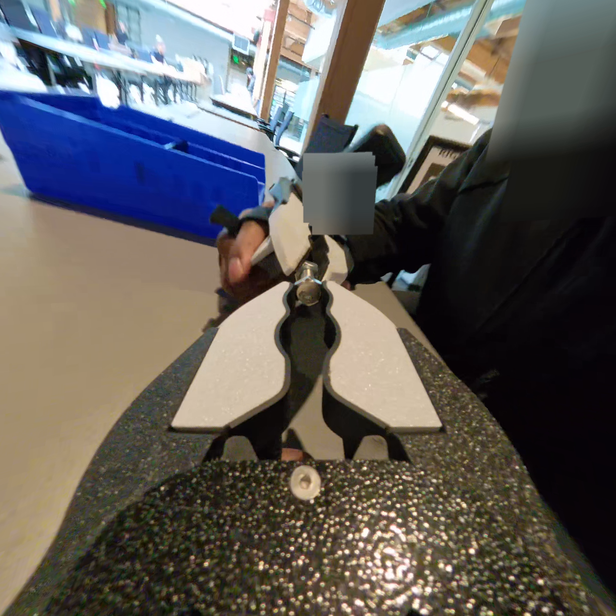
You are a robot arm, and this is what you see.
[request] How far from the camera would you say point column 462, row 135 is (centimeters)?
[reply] Looks like 329 cm.
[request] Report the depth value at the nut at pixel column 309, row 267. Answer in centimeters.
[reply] 14 cm.
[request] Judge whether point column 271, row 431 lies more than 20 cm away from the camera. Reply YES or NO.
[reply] NO
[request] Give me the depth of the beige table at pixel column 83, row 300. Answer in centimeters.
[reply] Depth: 22 cm.
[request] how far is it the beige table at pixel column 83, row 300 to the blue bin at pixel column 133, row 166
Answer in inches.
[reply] I'd say 7 in.
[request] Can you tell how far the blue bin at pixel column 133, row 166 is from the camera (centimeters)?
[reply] It's 31 cm away.
